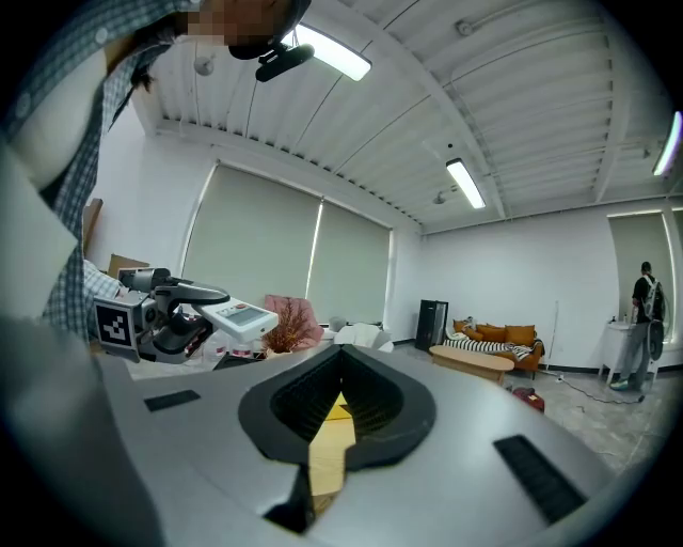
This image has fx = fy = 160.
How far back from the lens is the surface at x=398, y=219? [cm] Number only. 327
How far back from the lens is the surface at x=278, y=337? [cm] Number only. 54
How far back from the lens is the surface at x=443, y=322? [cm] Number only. 247
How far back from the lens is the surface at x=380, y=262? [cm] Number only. 321
